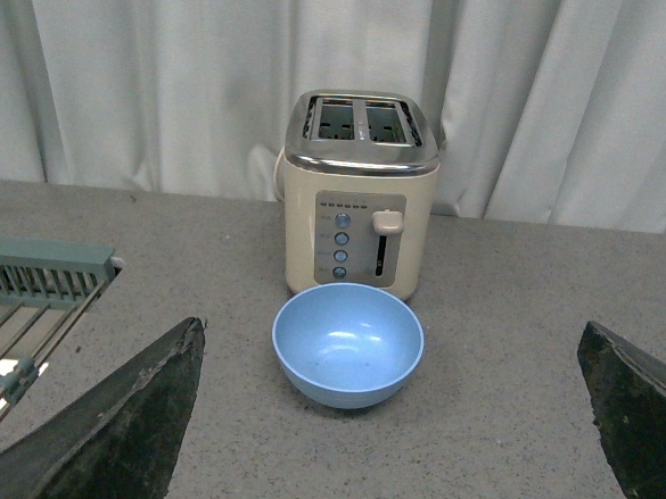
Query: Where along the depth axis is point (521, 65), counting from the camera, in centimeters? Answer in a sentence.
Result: Relative to the camera, point (521, 65) sits at a depth of 59.1 cm.
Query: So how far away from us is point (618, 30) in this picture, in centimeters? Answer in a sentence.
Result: Measured from the camera, point (618, 30) is 55.3 cm away.
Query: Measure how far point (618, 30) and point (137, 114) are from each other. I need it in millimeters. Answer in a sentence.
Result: As the crow flies, point (618, 30) to point (137, 114) is 669 mm.
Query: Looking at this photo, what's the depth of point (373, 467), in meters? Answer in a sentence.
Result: Point (373, 467) sits 0.358 m from the camera.
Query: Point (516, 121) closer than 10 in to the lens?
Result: nope
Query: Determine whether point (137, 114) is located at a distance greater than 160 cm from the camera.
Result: nope
